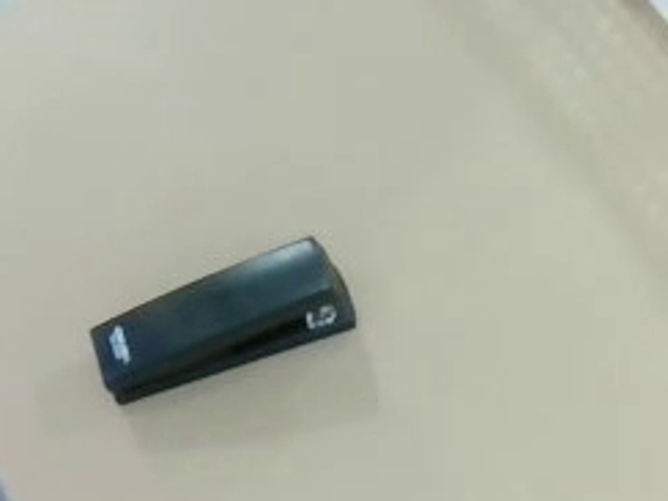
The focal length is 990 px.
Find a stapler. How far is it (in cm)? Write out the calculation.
Position in the image: (228, 321)
Edges: (98, 360), (342, 279)
Apparent size = √((342 - 98)² + (360 - 279)²) = 257 px
Actual size ≈ 11.5 cm
Distance from the camera = focal length · actual size / apparent size = 990 · 11.5 / 257 = 44.3 cm
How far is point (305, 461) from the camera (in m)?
0.454
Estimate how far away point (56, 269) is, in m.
0.489
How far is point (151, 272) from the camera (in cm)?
48.6
